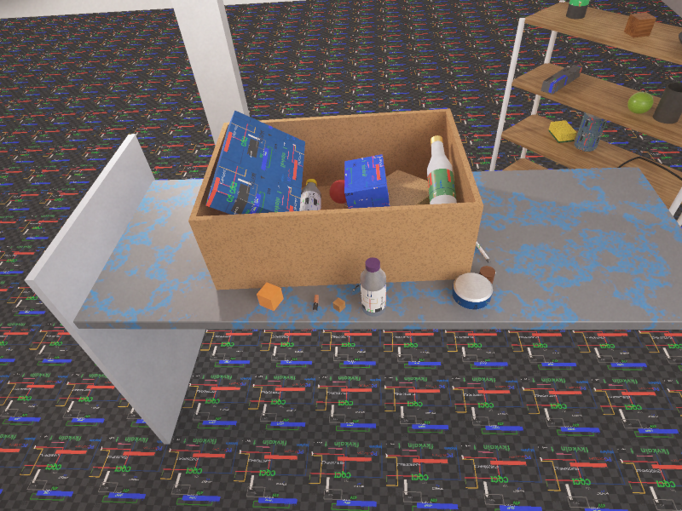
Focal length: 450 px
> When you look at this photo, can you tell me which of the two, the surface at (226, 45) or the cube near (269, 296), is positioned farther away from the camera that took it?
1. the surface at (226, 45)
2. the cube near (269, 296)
1
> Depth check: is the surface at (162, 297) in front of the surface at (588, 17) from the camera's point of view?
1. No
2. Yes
2
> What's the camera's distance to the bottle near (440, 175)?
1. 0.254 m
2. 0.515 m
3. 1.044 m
3
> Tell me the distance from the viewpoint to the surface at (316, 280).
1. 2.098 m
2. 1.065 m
2
